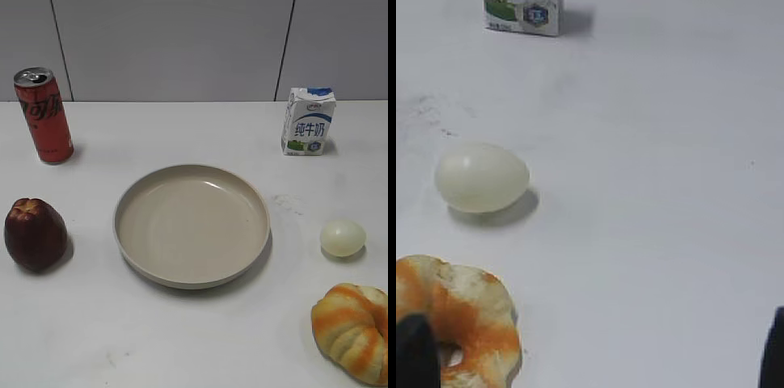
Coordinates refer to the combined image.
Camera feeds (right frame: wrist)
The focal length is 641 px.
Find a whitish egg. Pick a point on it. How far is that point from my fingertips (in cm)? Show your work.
Where the fingertips would meet: at (604, 365), depth ≈ 12.1 cm
Whitish egg: at (484, 177), depth ≈ 39.4 cm
Forward = object depth − fingertip depth = 39.4 − 12.1 = 27.3 cm
Right of the fingertips ≈ -7.6 cm
Down from the fingertips ≈ -5.8 cm
Distance = √(forward² + right² + down²) = √(27.3² + (-7.6)² + (-5.8)²) = 28.9 cm
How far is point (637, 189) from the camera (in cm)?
44.4
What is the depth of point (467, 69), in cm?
51.9
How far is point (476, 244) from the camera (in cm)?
40.5
